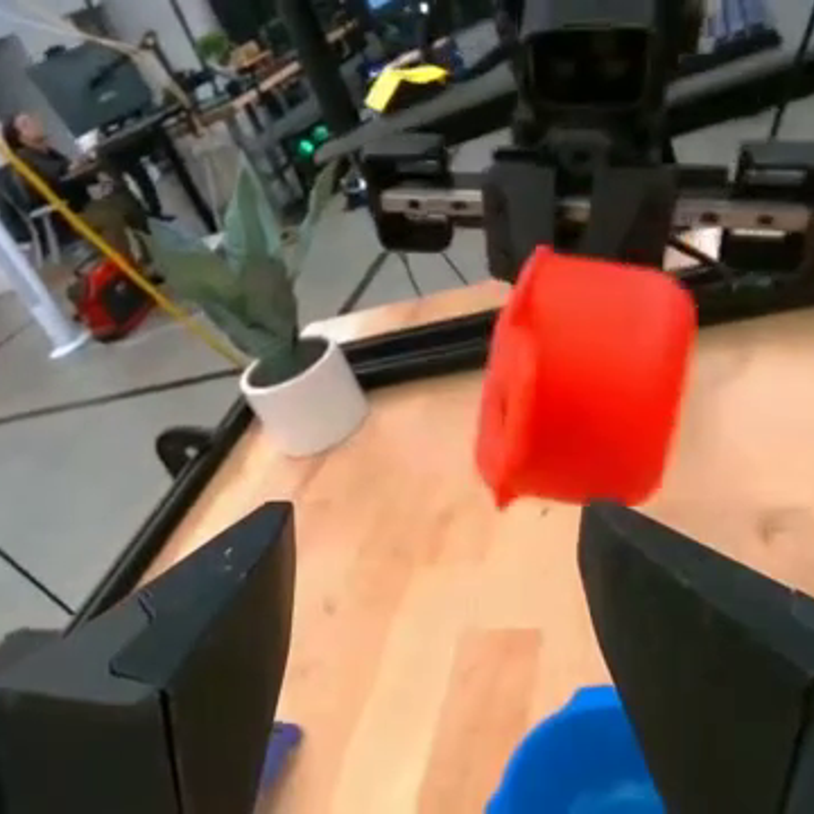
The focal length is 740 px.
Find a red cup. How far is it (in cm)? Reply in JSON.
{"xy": [589, 371], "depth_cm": 19.3}
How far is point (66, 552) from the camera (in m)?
2.579
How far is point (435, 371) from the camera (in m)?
0.675
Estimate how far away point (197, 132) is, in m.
4.431
